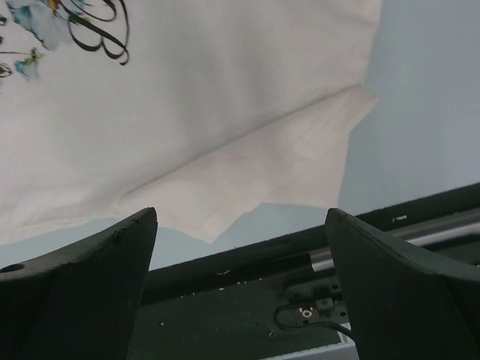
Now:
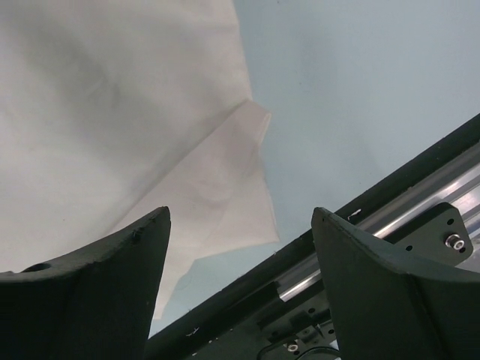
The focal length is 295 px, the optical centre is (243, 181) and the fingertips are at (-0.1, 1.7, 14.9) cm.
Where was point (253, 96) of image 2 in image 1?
[366, 82]
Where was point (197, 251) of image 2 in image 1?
[266, 196]
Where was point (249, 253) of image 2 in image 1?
[309, 211]
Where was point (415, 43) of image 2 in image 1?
out of view
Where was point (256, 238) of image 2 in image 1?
[319, 200]
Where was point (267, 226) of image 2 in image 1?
[331, 193]
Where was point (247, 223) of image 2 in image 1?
[317, 185]
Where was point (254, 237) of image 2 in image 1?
[317, 199]
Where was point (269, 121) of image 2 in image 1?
[374, 105]
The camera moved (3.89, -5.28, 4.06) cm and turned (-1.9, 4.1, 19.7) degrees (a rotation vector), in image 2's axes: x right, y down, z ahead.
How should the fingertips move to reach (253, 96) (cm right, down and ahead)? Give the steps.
Same point in image 1: (366, 82)
Lens distortion: small
Without the rotation = (366, 82) rotated by (1.9, -4.1, -19.7) degrees = (302, 42)
Parallax in y = 42 − 96 = -54 px
Pixels from centre = 42 − 181 = -139 px
Depth = (focal length × move down − pixels from centre × move ahead) ÷ parallax = (295 × (-5.28) − (-139) × 4.06) ÷ (-54) = (-1557.6 − (-564.34)) ÷ (-54) = -993.26 ÷ (-54) = 18.4 cm
Right of the camera = (x − centre x) × depth ÷ focal length = (253 − 243) × 18.4 ÷ 295 = 0.6 cm
Down from the camera = (y − centre y) × depth ÷ focal length = (96 − 181) × 18.4 ÷ 295 = -5.3 cm
From the fingertips = (right, down, depth) − fingertips = (0.6, -5.3, 18.4) − (-0.1, 1.7, 14.9) = (0.7, -7.0, 3.5) cm
Between the fingers? no
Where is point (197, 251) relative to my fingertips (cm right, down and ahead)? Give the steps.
Same point in image 1: (266, 196)
Lens distortion: small
Without the rotation = (266, 196) rotated by (1.9, -4.1, -19.7) degrees = (247, 181)
Parallax in y = 181 − 251 = -70 px
Pixels from centre = 181 − 181 = 0 px
Depth = (focal length × move down − pixels from centre × move ahead) ÷ parallax = (295 × (-5.28) − 0 × 4.06) ÷ (-70) = (-1557.6 − 0) ÷ (-70) = -1557.6 ÷ (-70) = 22.3 cm
Right of the camera = (x − centre x) × depth ÷ focal length = (197 − 243) × 22.3 ÷ 295 = -3.5 cm
Down from the camera = (y − centre y) × depth ÷ focal length = (251 − 181) × 22.3 ÷ 295 = 5.3 cm
From the fingertips = (right, down, depth) − fingertips = (-3.5, 5.3, 22.3) − (-0.1, 1.7, 14.9) = (-3.4, 3.6, 7.4) cm
Between the fingers? no
